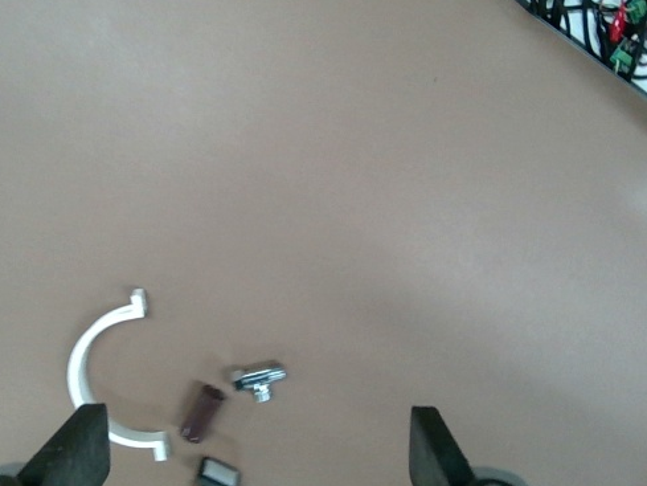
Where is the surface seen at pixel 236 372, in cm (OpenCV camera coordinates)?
(-10.3, 15.2, 59.5)

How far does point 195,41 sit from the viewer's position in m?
0.54

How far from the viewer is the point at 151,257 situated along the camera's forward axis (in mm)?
564

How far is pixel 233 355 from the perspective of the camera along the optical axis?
1.945ft

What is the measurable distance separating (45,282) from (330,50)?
0.41 metres

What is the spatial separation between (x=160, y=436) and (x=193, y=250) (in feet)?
0.73

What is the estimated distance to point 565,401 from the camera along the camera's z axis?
2.150 feet

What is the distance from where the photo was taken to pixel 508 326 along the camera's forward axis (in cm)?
63.0

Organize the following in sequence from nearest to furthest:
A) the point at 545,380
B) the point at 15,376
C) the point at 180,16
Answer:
the point at 180,16
the point at 15,376
the point at 545,380

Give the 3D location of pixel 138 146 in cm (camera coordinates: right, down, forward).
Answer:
(-20.1, -10.5, 54.4)

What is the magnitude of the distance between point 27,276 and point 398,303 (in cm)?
42.3

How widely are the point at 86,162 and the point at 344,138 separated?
0.28 m

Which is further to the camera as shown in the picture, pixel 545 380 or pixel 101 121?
pixel 545 380

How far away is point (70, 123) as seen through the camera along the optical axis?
53.1 centimetres

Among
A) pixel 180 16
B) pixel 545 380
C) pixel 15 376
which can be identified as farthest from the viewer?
pixel 545 380

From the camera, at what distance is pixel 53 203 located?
54.2 cm

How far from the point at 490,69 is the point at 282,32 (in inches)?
9.20

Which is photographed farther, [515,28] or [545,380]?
[545,380]

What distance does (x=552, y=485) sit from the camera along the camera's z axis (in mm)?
672

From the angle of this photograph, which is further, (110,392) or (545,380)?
(545,380)

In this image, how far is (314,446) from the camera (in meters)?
0.62

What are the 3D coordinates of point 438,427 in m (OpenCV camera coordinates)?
(0.031, 0.049, 0.139)

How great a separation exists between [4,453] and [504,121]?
695 mm
